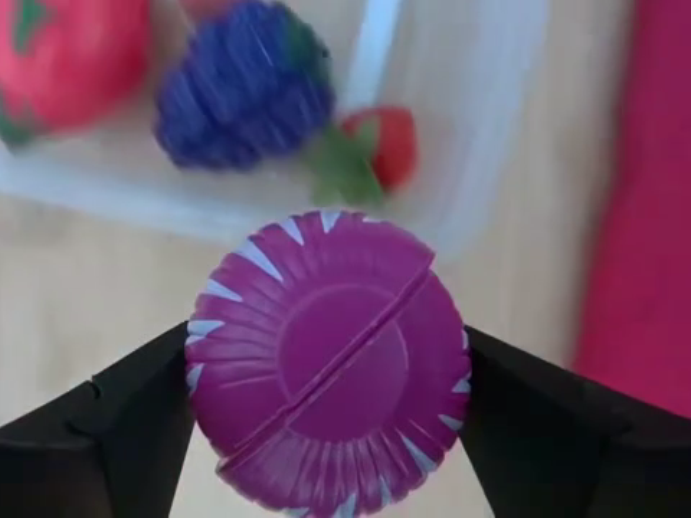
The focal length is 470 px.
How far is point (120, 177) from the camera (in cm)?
18.7
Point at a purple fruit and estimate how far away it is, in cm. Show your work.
Pixel: (245, 95)
Edge pixels: (163, 84), (330, 84)
Size in pixels = 330 - 163 = 167 px
Real size ≈ 5.1 cm
Distance from the camera = focal length * real size / size in pixels = 470 * 5.1 / 167 = 14.4 cm
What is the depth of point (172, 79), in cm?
13.8
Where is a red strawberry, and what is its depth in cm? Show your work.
Pixel: (380, 127)
Edge pixels: (369, 109), (412, 173)
Size in pixels = sqrt((412 - 369)^2 + (173 - 109)^2) = 77 px
Real size ≈ 2.6 cm
Distance from the camera = focal length * real size / size in pixels = 470 * 2.6 / 77 = 15.9 cm
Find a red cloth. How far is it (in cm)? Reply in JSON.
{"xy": [658, 340], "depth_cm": 17.9}
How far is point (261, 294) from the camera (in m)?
0.080
